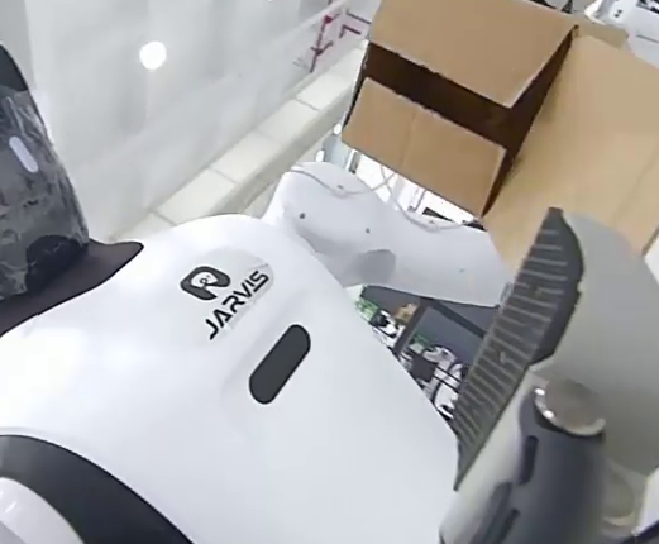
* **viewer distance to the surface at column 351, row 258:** 624 millimeters
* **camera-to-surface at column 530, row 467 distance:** 82 millimeters
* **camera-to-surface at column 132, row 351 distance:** 398 millimeters
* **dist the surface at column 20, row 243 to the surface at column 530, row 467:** 483 millimeters
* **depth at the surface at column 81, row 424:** 375 millimeters
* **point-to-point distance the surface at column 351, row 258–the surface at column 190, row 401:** 284 millimeters
